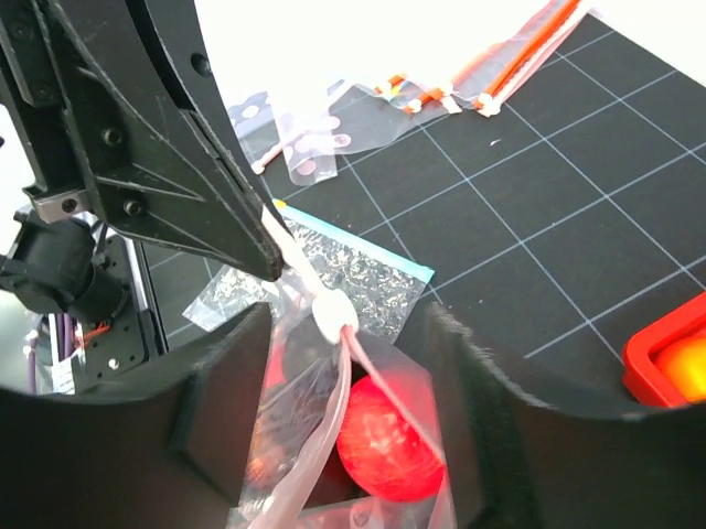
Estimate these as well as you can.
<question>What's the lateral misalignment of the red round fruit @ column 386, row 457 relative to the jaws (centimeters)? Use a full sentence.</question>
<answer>The lateral shift required before the jaws line up with the red round fruit @ column 386, row 457 is 2.1cm to the right.</answer>
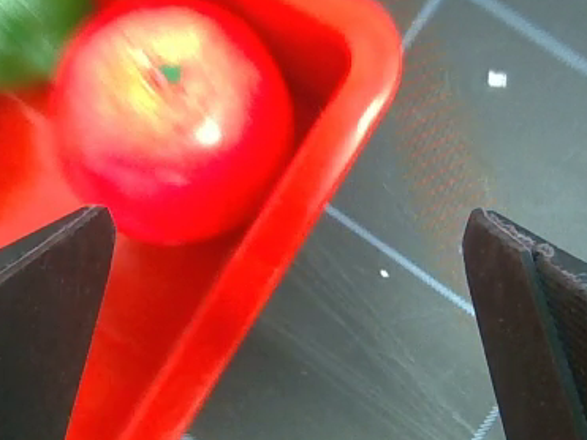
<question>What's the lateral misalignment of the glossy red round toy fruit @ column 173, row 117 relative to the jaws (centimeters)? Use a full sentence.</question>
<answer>The lateral shift required before the jaws line up with the glossy red round toy fruit @ column 173, row 117 is 3.2cm to the left.</answer>
